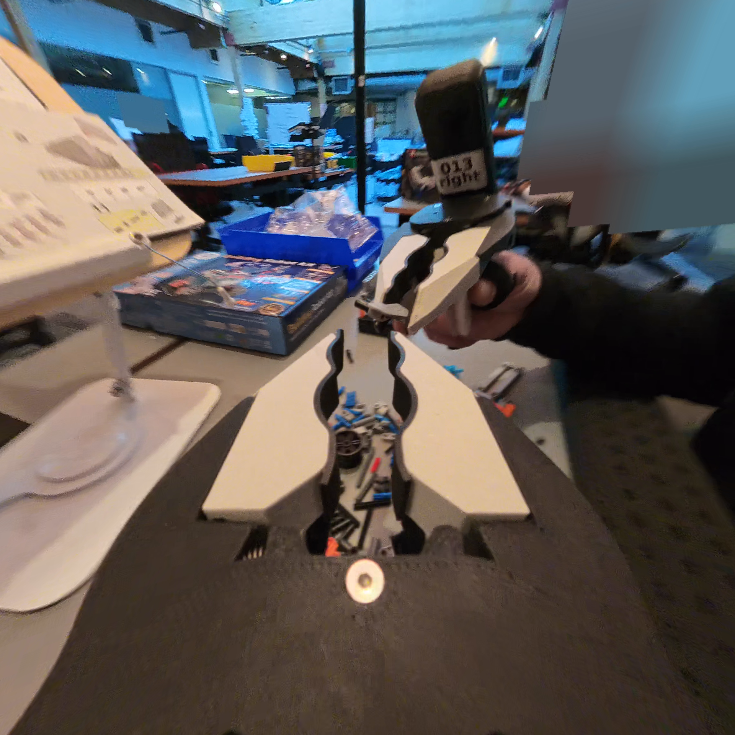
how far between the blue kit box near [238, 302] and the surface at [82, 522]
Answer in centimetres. 28.5 cm
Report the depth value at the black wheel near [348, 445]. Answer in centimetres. 27.9 cm
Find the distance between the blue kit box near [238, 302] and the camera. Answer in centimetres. 42.7 cm
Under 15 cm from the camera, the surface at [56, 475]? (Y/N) N
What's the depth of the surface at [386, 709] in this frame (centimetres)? 3.8 cm
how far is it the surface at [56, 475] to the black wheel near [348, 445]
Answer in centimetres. 24.8 cm
